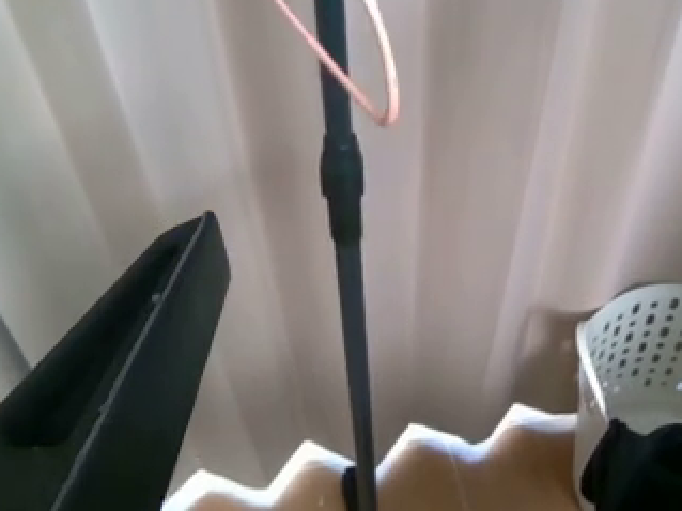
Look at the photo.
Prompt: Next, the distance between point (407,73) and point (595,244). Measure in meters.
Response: 0.394 m

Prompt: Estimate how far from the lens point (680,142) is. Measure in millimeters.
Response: 859 mm

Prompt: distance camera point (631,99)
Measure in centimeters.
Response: 80.6 cm

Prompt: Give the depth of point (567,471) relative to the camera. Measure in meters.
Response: 1.240 m

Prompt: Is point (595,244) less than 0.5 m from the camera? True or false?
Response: False

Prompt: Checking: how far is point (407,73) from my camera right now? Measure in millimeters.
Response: 795 mm

